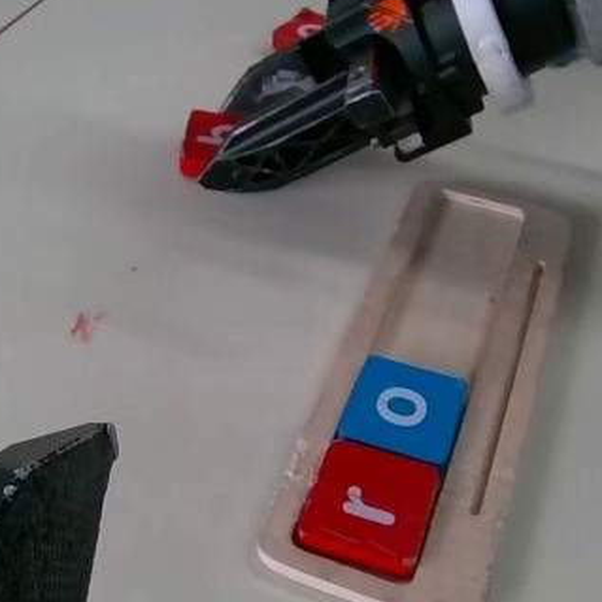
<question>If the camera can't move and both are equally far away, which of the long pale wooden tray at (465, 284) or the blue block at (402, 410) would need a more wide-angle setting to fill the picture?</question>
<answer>the long pale wooden tray</answer>
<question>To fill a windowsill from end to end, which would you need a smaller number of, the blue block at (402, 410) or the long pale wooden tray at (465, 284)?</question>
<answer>the long pale wooden tray</answer>
